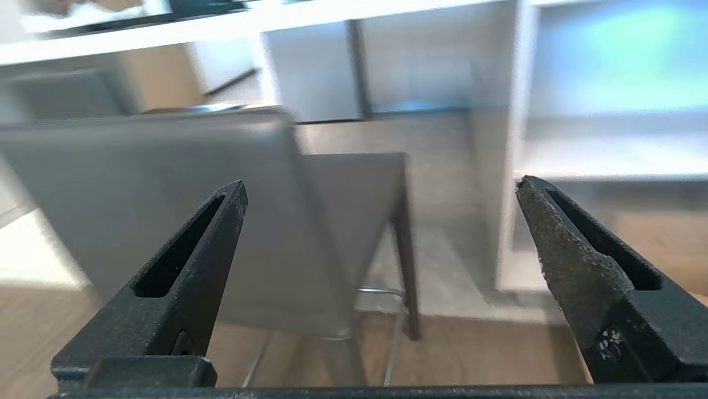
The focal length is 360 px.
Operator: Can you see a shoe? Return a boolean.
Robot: False
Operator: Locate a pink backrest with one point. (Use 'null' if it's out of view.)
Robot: null
Operator: Where in the image do you see a stool backrest, and how far from the camera (in centimeters)? (Use 'null' if it's out of view.)
Robot: (155, 210), 34 centimetres
